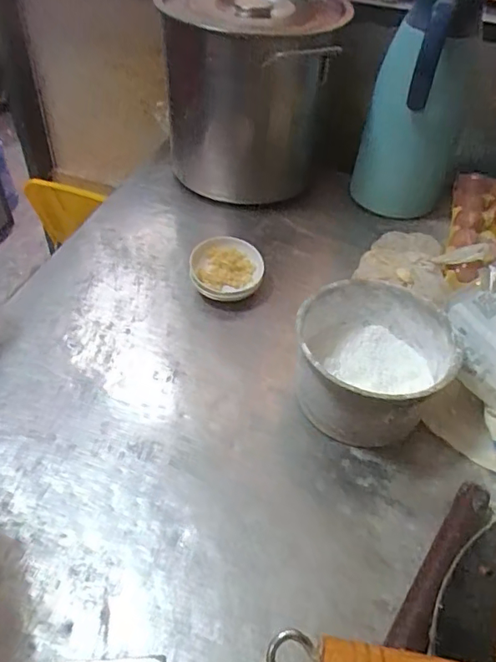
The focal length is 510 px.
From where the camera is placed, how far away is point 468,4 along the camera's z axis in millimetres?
642

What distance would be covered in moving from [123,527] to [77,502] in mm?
48

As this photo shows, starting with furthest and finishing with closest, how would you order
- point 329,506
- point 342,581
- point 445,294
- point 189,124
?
point 189,124, point 445,294, point 329,506, point 342,581

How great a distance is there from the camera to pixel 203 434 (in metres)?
0.52

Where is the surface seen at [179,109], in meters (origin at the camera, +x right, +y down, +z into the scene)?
(-0.111, -0.359, 0.830)

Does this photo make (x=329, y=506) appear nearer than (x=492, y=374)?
Yes

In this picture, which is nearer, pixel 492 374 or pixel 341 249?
pixel 492 374

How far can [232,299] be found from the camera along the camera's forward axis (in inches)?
24.99

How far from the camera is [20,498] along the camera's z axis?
0.45 m

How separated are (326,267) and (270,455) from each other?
0.999 ft

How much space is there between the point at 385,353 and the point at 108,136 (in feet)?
2.49

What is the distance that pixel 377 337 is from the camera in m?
0.58

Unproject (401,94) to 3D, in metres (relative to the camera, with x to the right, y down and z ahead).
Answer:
(0.282, -0.433, 0.943)

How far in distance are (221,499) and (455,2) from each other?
0.63m

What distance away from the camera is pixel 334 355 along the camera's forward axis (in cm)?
55.8

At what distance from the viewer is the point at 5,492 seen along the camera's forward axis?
455 mm

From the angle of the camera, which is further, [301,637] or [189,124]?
[189,124]

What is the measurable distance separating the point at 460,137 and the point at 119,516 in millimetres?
910

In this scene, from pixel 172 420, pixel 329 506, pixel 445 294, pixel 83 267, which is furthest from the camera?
pixel 83 267

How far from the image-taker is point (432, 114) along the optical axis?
952mm

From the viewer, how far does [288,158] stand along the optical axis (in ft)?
2.60

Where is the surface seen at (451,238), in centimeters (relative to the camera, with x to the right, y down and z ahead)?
(28.7, -13.0, 72.3)

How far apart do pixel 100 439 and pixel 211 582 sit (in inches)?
6.83
